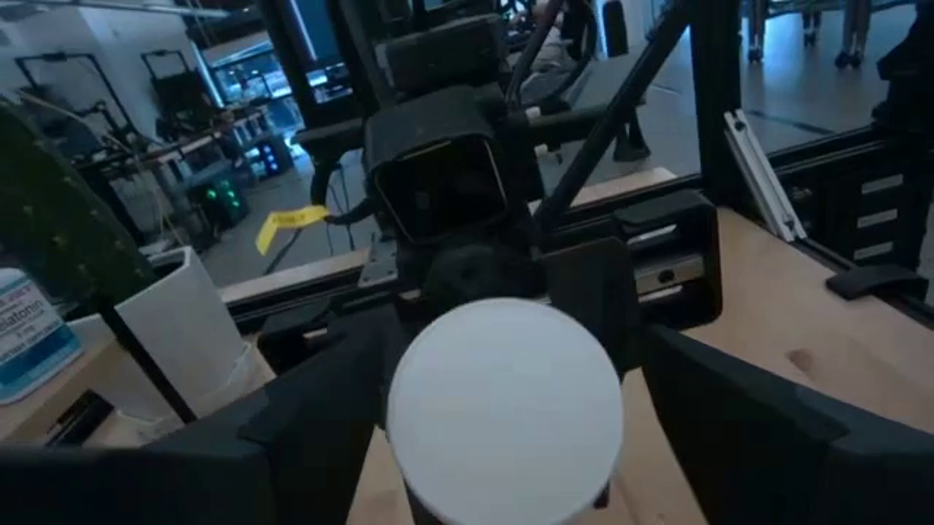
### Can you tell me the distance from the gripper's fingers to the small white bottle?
30.0 cm

